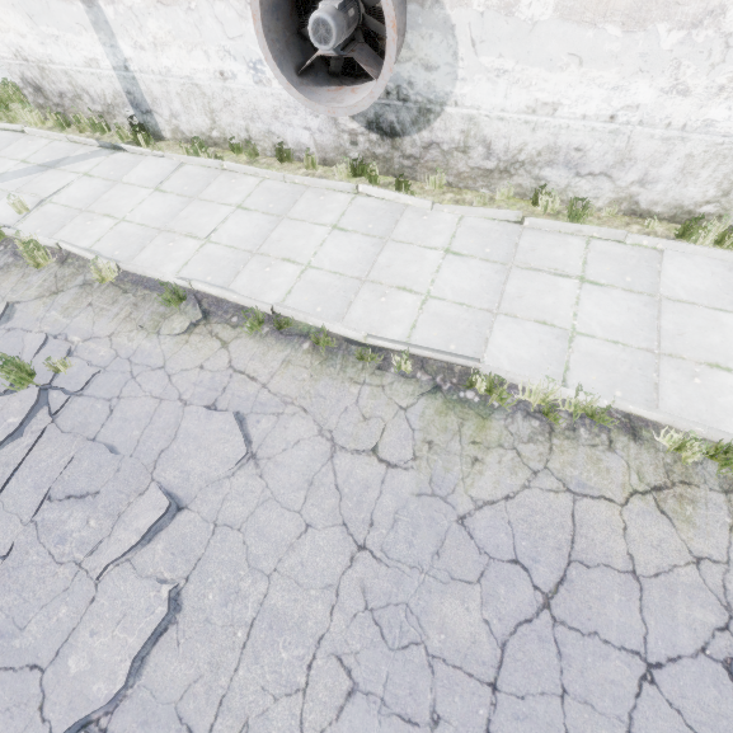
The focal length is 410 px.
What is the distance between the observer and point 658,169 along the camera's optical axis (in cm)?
593

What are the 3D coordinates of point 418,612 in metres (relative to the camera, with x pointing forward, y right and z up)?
(3.84, 0.47, -2.26)

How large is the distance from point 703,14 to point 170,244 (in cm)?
786

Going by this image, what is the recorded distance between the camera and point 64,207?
25.8 feet

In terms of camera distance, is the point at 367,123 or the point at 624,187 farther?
the point at 367,123

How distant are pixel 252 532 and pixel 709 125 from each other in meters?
7.56

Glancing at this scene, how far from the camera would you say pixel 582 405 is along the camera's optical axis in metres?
4.68

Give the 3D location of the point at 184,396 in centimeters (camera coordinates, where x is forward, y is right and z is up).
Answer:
(526, -237, -39)

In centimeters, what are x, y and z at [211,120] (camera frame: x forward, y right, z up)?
(818, -322, 512)

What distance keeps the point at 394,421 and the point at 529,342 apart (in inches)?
82.4

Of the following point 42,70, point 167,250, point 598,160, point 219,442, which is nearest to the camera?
point 219,442

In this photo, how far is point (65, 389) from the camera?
17.9 ft

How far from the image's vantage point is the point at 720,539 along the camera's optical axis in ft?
13.2

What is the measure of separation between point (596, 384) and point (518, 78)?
4.37 meters

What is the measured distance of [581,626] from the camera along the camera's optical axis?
12.2 feet

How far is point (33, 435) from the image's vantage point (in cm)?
505

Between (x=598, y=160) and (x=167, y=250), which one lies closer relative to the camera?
(x=598, y=160)

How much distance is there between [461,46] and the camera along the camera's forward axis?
5586mm

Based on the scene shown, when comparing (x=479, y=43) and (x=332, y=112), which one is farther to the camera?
(x=332, y=112)

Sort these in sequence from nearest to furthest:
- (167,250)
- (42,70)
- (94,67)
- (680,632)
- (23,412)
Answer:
(680,632) → (23,412) → (167,250) → (94,67) → (42,70)

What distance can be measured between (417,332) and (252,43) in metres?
5.72

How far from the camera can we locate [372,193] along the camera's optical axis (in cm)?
737

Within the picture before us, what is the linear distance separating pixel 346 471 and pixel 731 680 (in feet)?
12.0
